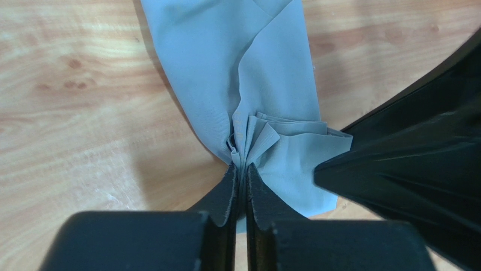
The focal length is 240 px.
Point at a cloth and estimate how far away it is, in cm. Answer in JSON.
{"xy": [231, 43], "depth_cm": 15.1}
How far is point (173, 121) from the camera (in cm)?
14.3
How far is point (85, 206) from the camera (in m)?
0.129
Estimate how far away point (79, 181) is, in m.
0.128
